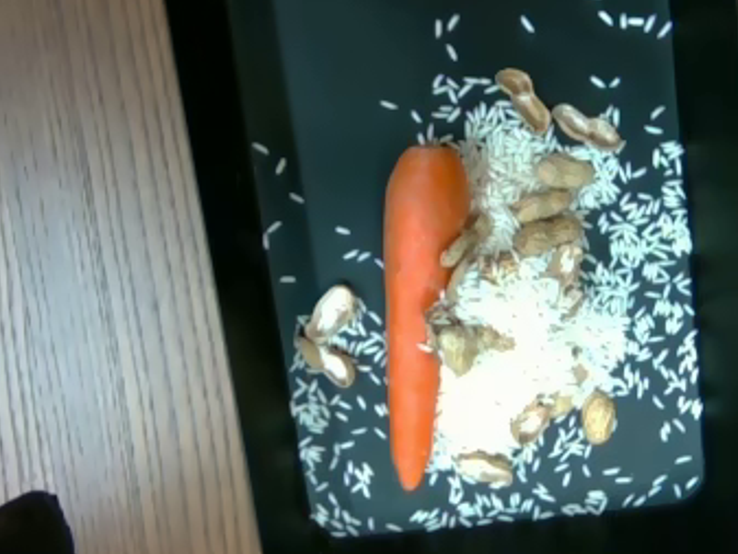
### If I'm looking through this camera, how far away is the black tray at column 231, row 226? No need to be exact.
~29 cm

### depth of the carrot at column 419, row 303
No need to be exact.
~26 cm

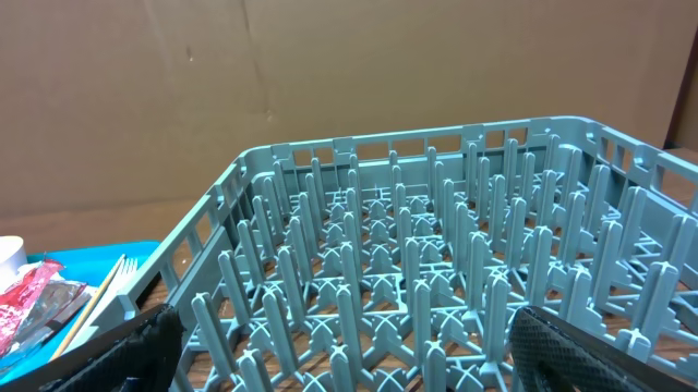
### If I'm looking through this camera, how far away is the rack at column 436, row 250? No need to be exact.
~40 cm

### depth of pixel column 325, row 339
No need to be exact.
~31 cm

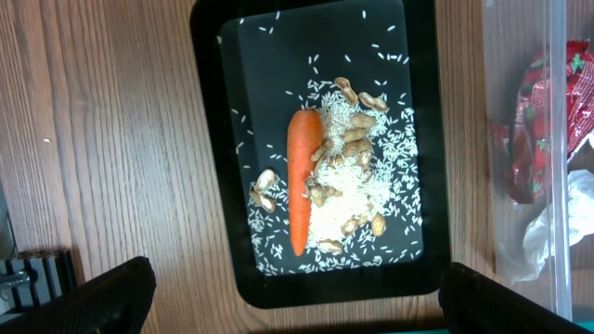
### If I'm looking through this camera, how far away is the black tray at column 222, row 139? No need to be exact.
~28 cm

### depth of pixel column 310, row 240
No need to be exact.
~29 cm

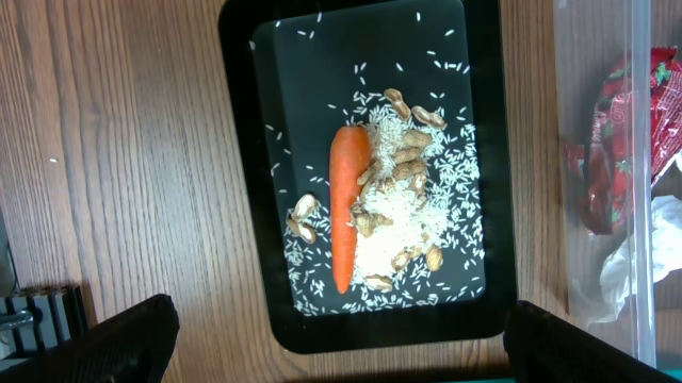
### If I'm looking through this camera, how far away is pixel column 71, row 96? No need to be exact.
~29 cm

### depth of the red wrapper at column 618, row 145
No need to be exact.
~23 cm

